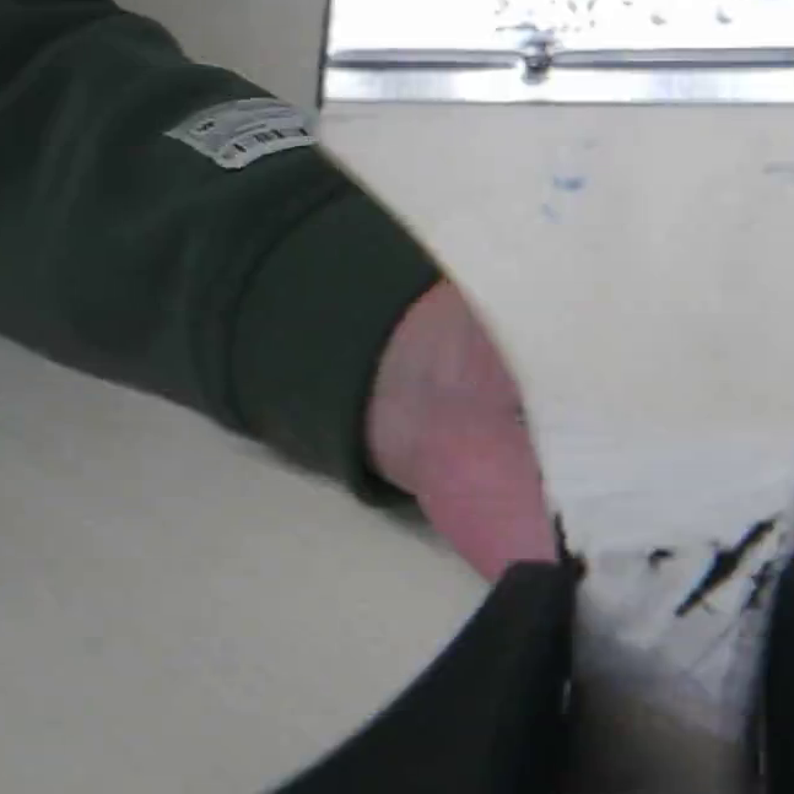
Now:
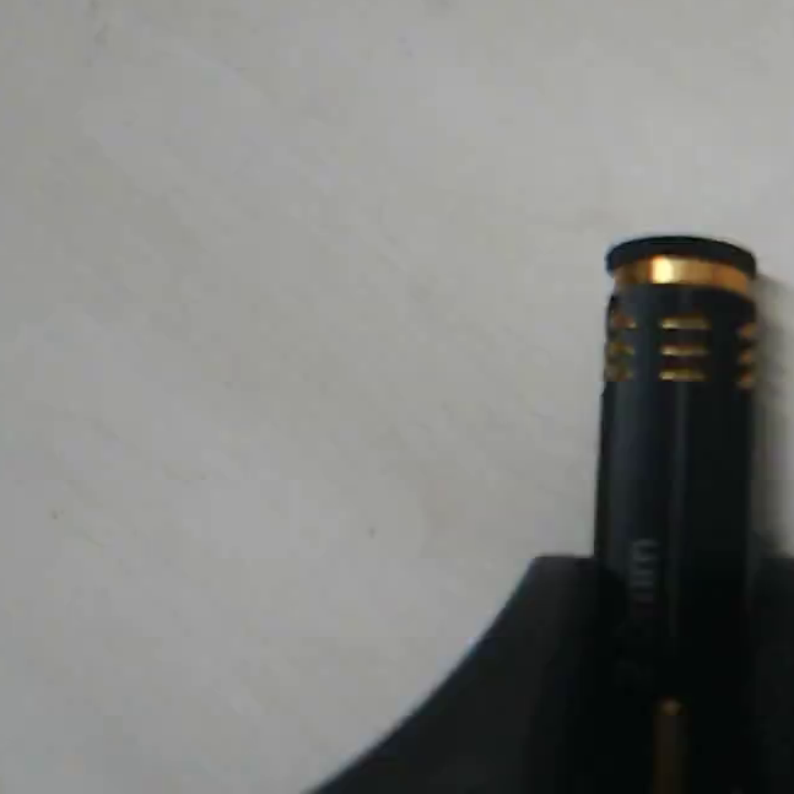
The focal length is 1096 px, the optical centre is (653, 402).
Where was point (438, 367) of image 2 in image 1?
out of view
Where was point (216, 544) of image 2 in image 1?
out of view
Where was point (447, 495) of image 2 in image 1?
out of view
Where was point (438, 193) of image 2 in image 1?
out of view
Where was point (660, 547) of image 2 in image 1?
moved
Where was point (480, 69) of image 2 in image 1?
out of view
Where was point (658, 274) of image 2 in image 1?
out of view
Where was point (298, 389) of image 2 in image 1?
out of view
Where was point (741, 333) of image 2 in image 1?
out of view
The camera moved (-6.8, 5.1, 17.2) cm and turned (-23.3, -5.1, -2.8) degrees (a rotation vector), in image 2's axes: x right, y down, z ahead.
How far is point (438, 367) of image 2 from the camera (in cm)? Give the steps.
Match in image 1: out of view, so can't triangulate
Depth ~ 14.0 cm
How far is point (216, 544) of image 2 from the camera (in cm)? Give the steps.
Match in image 1: out of view, so can't triangulate
Depth ~ 14.9 cm
